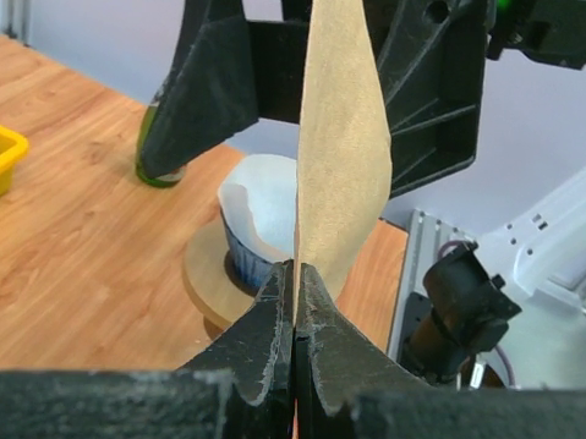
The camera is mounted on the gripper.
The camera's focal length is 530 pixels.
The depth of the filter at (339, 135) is 0.13 m.
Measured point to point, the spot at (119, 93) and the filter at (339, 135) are 0.75 m apart.
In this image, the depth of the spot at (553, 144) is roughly 0.75 m.
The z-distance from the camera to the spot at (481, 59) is 0.19 m.
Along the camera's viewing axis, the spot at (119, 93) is 0.81 m out.
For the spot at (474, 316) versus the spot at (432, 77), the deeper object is the spot at (474, 316).
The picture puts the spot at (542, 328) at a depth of 0.73 m.
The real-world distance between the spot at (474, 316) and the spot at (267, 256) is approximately 0.26 m.
